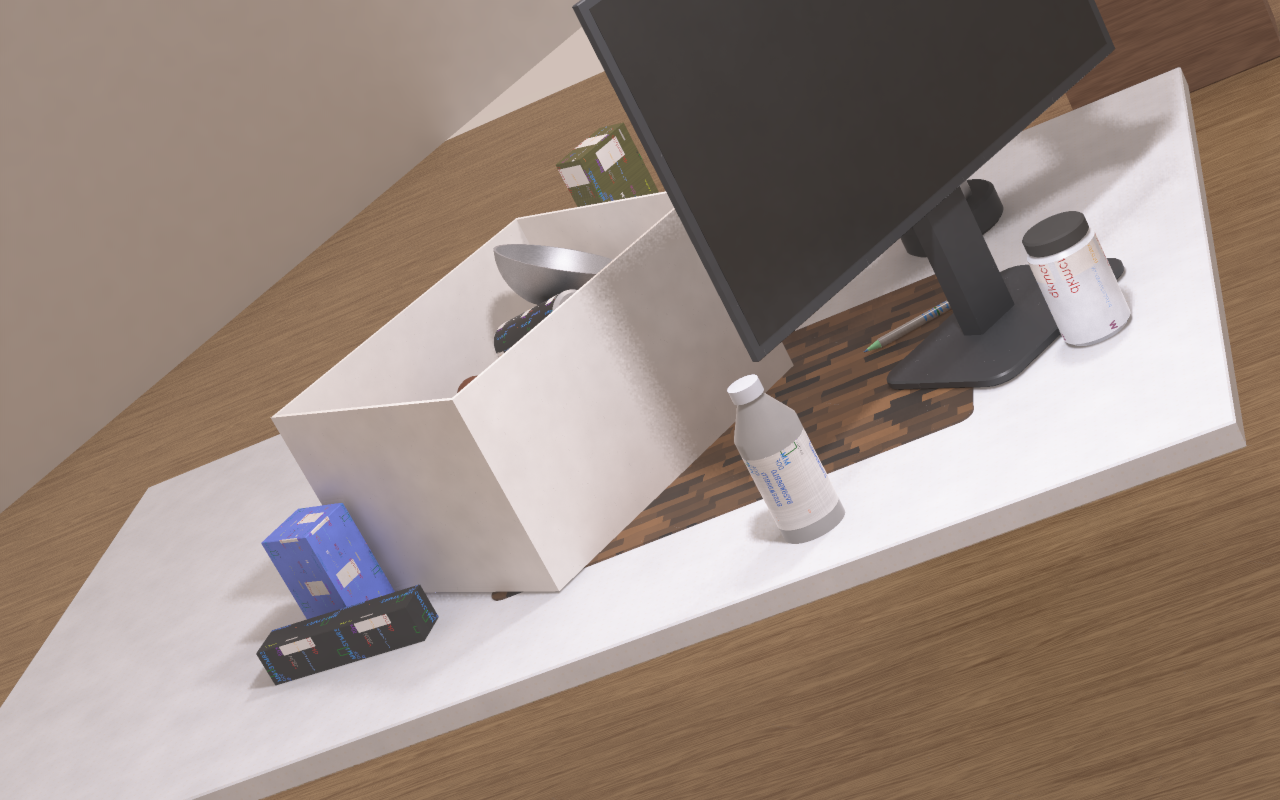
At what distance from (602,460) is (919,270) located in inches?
18.72

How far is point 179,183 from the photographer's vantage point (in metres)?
6.734

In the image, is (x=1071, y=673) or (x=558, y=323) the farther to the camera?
(x=1071, y=673)

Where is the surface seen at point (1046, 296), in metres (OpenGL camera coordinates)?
(0.379, 0.096, -2.394)

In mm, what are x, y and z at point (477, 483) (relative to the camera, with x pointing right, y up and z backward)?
(-155, -79, -2446)

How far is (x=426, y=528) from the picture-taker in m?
2.550

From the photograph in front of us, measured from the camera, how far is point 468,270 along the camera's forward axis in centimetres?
279.2

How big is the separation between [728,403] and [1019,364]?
1.144 feet

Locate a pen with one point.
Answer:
(910, 326)

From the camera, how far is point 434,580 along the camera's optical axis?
2597 mm

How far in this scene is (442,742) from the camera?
3922 millimetres

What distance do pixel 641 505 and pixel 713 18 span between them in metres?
0.516

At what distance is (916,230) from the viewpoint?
2.485 metres

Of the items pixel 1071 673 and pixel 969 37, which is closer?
pixel 969 37

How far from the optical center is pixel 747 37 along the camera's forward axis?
231.1 cm

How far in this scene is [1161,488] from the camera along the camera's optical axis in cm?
356.3

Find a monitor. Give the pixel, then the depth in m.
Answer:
(847, 150), 2.386 m

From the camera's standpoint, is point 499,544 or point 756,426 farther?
point 499,544

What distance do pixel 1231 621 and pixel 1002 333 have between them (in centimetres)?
85.5
